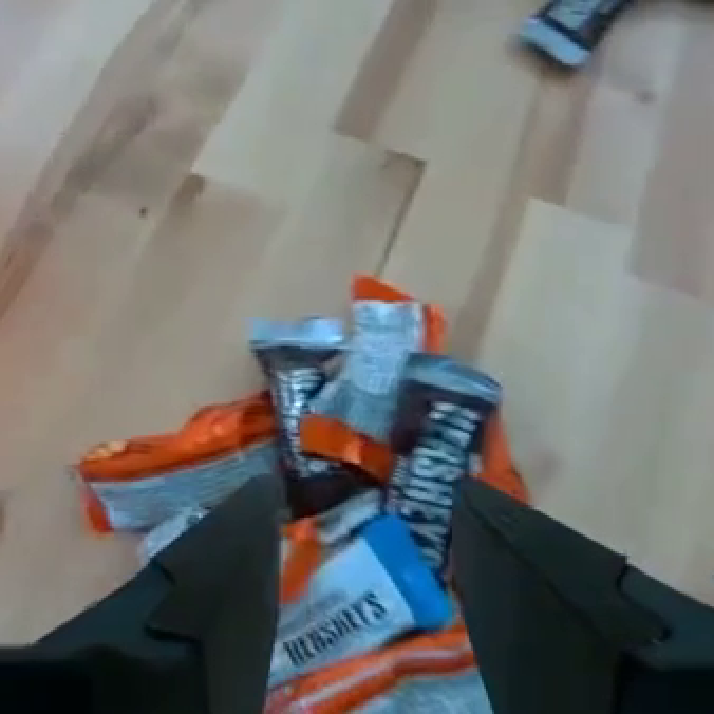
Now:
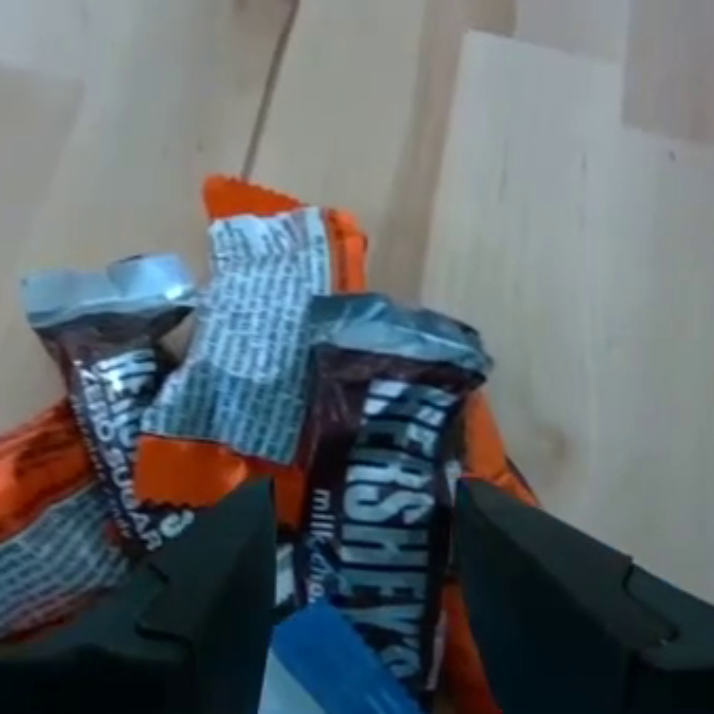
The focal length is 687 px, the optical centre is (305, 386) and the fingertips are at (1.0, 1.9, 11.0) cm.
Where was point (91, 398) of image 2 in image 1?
[283, 390]
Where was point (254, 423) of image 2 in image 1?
[370, 416]
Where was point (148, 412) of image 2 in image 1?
[313, 402]
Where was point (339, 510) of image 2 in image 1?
[409, 469]
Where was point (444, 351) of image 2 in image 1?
[479, 391]
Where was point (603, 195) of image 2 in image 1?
[604, 314]
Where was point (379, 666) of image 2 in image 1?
[419, 559]
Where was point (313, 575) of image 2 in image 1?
[390, 502]
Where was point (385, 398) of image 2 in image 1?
[442, 412]
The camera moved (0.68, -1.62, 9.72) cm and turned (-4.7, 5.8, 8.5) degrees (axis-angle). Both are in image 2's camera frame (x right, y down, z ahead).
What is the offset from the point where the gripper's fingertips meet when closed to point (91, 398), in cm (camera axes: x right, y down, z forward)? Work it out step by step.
Match in image 1: (283, 390)
Lens distortion: small
Corrected for the turn = (283, 390) rotated by (4.7, -5.8, -8.5) degrees = (210, 342)
Shift in x = 210 − 91 = 119 px
Pixels from centre = 210 − 305 = -95 px
Depth = (focal length × move right − pixels from centre × move ahead) ÷ shift = (687 × 0.68 − (-95) × 9.72) ÷ 119 = (467.16 − (-923.4)) ÷ 119 = 1390.56 ÷ 119 = 11.7 cm
Right of the camera = (x − centre x) × depth ÷ focal length = (91 − 305) × 11.7 ÷ 687 = -3.6 cm
Down from the camera = (y − centre y) × depth ÷ focal length = (398 − 386) × 11.7 ÷ 687 = 0.2 cm
Offset = (right, down, depth) − fingertips = (-3.6, 0.2, 11.7) − (1.0, 1.9, 11.0) = (-4.6, -1.7, 0.7) cm
Between the fingers? maybe
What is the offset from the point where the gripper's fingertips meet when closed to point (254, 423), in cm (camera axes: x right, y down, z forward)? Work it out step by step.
Match in image 1: (370, 416)
Lens distortion: small
Corrected for the turn = (370, 416) rotated by (4.7, -5.8, -8.5) degrees = (300, 355)
Shift in y = 355 − 423 = -68 px
Pixels from centre = 355 − 386 = -31 px
Depth = (focal length × move down − pixels from centre × move ahead) ÷ shift = (687 × (-1.62) − (-31) × 9.72) ÷ (-68) = (-1112.94 − (-301.32)) ÷ (-68) = -811.62 ÷ (-68) = 11.9 cm
Right of the camera = (x − centre x) × depth ÷ focal length = (254 − 305) × 11.9 ÷ 687 = -0.9 cm
Down from the camera = (y − centre y) × depth ÷ focal length = (423 − 386) × 11.9 ÷ 687 = 0.6 cm
Offset = (right, down, depth) − fingertips = (-0.9, 0.6, 11.9) − (1.0, 1.9, 11.0) = (-1.9, -1.3, 0.9) cm
Between the fingers? maybe
